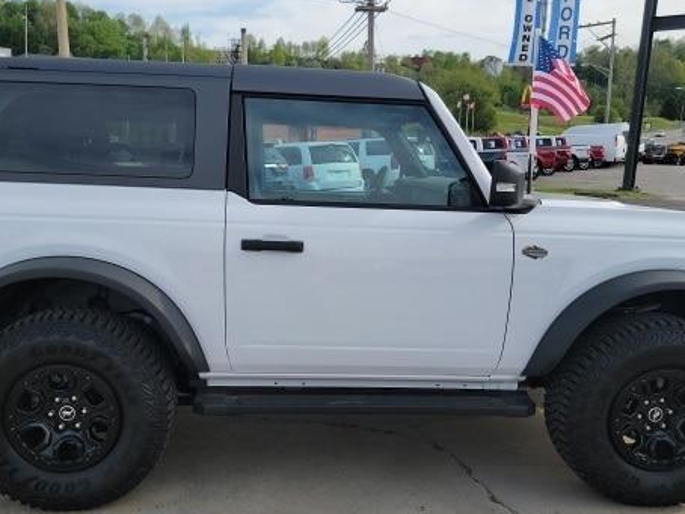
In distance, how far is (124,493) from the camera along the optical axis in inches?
132

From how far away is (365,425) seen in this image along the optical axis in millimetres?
4415

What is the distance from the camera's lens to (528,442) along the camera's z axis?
4218mm

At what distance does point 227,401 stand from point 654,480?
6.33 ft

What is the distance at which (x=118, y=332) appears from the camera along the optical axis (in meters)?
3.30

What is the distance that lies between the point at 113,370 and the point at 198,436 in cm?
110

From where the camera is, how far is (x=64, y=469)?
10.8ft

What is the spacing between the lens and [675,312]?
3.71 metres

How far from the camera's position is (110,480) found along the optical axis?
3290 mm

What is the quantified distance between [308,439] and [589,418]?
60.7 inches

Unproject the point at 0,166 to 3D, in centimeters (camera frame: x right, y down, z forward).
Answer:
(-144, -38, 326)

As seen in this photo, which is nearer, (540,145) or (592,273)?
(592,273)

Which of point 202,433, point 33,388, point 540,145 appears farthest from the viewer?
point 540,145

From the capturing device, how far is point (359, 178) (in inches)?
136

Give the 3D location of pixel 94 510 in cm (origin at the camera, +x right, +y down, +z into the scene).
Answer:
(-108, 110, 333)

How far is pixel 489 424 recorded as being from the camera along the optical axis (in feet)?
14.7

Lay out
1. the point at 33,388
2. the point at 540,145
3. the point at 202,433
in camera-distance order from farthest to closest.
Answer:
the point at 540,145 → the point at 202,433 → the point at 33,388

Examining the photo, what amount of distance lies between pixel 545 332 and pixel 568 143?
130 feet

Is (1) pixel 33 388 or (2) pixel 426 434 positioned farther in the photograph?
(2) pixel 426 434

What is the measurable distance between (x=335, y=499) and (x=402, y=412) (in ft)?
1.73

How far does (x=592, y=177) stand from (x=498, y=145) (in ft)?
18.1

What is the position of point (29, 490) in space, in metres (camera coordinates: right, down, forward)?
(-1.34, 1.00, 3.27)
